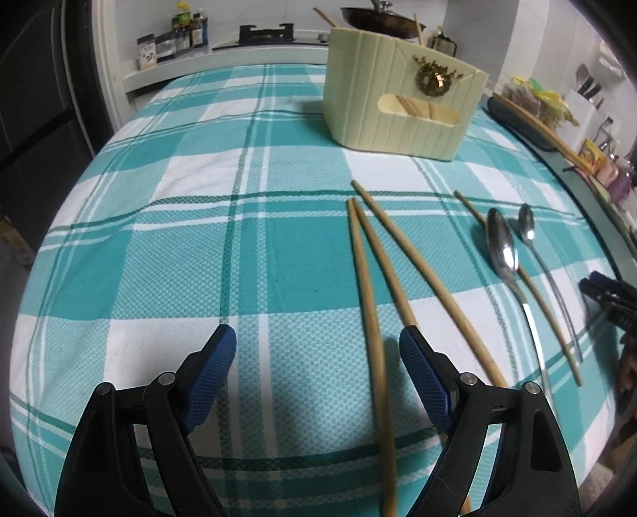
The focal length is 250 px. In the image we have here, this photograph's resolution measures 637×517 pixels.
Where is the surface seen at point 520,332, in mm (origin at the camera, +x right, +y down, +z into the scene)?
(149, 51, 128)

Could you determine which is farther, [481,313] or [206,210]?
[206,210]

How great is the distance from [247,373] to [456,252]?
16.2cm

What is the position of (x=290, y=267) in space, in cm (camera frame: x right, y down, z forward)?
(-1.5, 0.3, 14.5)

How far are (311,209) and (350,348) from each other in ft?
0.331

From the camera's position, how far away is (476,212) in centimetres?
19.5

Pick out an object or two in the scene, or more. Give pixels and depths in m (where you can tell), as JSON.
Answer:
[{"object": "smaller spoon", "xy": [528, 229]}, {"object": "table", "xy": [167, 246], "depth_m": 0.145}, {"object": "cream utensil holder", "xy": [398, 102], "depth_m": 0.185}, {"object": "larger spoon", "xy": [501, 251], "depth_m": 0.151}]

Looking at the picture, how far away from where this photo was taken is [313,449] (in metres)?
0.090

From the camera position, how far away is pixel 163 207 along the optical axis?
0.164 meters

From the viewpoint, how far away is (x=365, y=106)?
0.621ft

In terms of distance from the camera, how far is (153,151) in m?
0.215

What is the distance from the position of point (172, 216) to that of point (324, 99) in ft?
0.756

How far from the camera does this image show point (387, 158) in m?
0.228

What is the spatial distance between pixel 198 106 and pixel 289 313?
358 millimetres

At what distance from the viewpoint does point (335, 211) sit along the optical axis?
0.175 metres

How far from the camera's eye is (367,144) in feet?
0.737

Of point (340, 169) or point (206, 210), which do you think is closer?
point (206, 210)

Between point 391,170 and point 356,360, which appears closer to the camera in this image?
point 356,360
